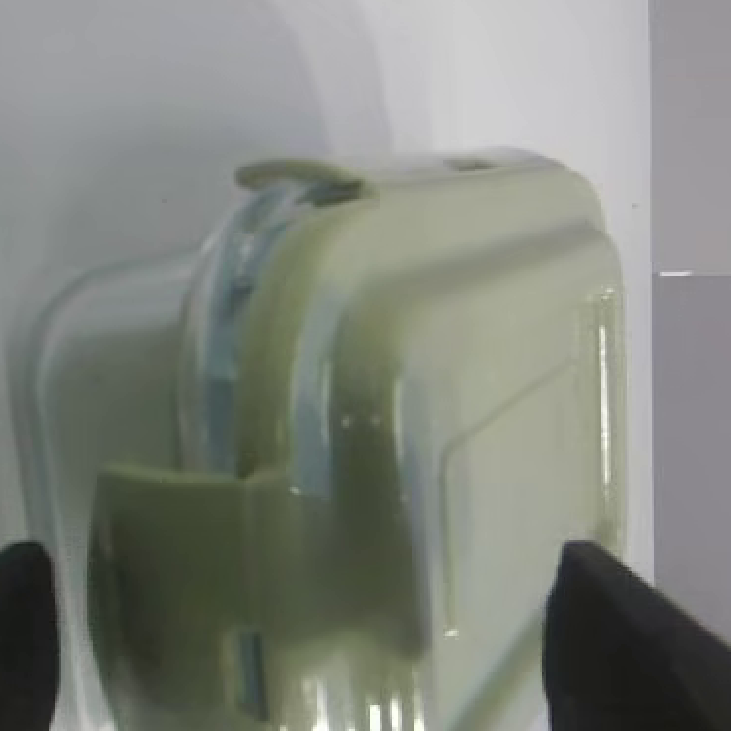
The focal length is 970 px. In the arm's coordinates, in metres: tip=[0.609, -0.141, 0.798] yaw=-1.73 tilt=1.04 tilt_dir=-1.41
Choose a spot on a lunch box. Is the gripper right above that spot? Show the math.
Lunch box: at (404, 487)
Where the gripper would land: (307, 642)
Offset right in the picture ≈ 0.005 m
Offset up in the picture ≈ 0.020 m
Picture right, in the arm's axes = (cos(yaw), sin(yaw)) = (cos(-1.73), sin(-1.73)) = (-0.159, -0.987)
Picture up, in the arm's axes = (-sin(yaw), cos(yaw)) = (0.987, -0.159)
Move = offset right * picture right + offset up * picture up = 0.005 * (-0.159, -0.987) + 0.020 * (0.987, -0.159) = (0.019, -0.008) m
Target = tip + move = (0.609, -0.141) + (0.019, -0.008) = (0.628, -0.149) m
Distance to move = sqrt(0.019^2 + (-0.008)^2) = 0.021 m
Lined up (within 0.02 m)? 0.021 >= 0.02, so no
